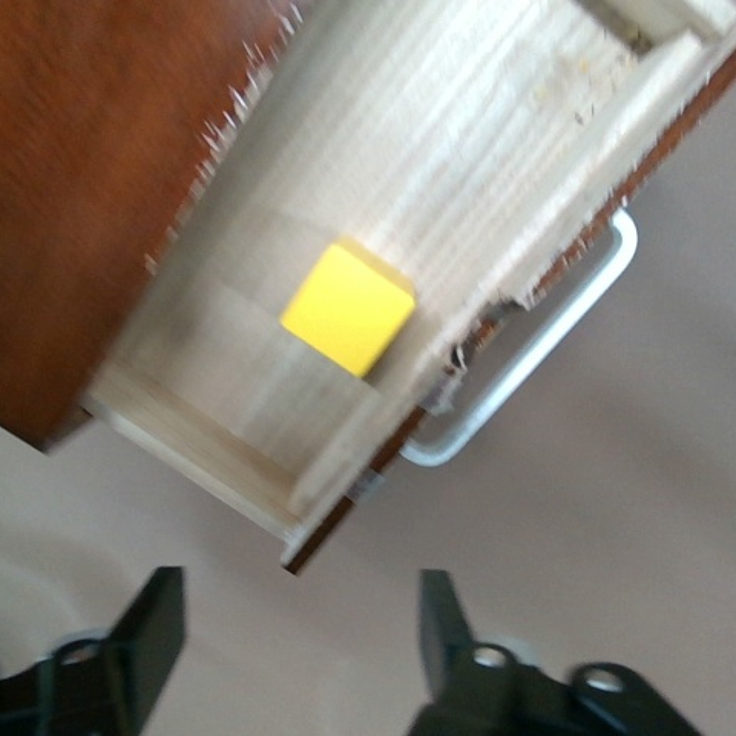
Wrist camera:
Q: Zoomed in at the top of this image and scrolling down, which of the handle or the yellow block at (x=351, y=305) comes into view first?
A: The yellow block.
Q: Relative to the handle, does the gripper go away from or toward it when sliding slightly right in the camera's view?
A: Toward.
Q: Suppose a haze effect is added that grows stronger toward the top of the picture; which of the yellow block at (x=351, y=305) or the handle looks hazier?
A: The yellow block.
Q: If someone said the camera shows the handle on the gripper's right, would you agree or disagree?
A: Agree.
